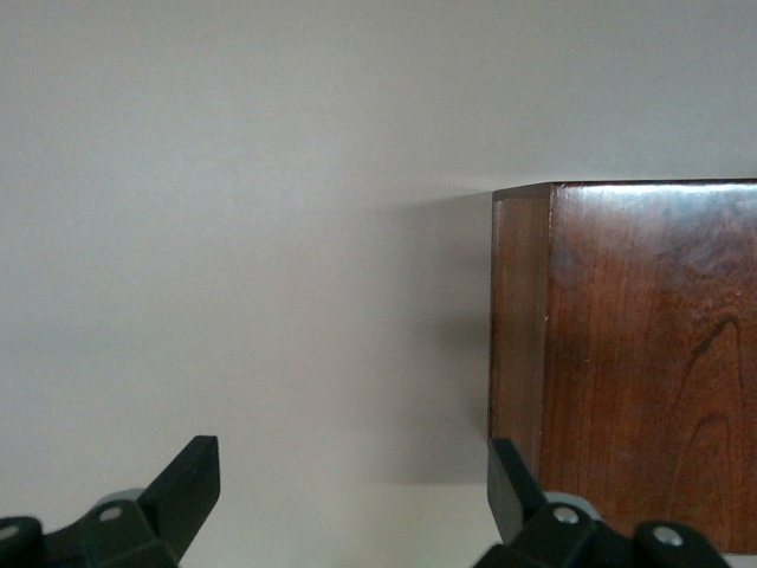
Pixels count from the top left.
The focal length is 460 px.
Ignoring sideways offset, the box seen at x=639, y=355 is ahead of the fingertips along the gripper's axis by 0.230 meters.
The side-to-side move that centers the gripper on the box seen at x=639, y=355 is 0.233 meters right.
